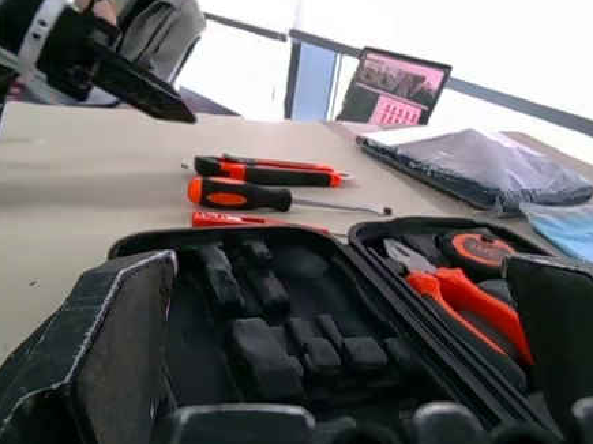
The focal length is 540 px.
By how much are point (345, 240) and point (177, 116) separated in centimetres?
17.0

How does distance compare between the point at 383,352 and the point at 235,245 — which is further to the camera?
the point at 235,245

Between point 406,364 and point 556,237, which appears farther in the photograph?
point 556,237

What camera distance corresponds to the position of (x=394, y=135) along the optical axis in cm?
69.2

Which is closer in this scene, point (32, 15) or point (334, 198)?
point (32, 15)

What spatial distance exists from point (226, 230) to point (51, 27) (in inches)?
6.81

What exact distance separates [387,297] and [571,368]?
21.3 centimetres

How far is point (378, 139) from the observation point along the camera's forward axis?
669mm

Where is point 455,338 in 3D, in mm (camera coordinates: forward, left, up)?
(264, -80, -58)

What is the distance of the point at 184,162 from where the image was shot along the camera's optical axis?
54.1cm

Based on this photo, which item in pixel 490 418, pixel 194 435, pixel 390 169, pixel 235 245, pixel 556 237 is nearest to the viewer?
pixel 194 435

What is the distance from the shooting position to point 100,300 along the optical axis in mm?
70

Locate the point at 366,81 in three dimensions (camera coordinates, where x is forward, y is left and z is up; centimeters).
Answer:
(111.0, -14.2, 28.7)

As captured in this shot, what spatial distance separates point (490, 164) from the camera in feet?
1.941

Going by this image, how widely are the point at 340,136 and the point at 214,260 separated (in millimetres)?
457

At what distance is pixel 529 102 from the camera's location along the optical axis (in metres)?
0.884

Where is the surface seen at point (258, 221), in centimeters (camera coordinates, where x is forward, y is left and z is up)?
(42.2, 2.9, 0.1)

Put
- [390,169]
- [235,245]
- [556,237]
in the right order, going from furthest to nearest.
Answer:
[390,169] → [556,237] → [235,245]

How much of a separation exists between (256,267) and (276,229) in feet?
0.129

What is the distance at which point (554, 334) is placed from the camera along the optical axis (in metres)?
0.084

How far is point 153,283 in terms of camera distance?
3.57 inches

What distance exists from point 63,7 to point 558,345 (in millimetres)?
367

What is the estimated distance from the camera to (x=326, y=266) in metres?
0.342
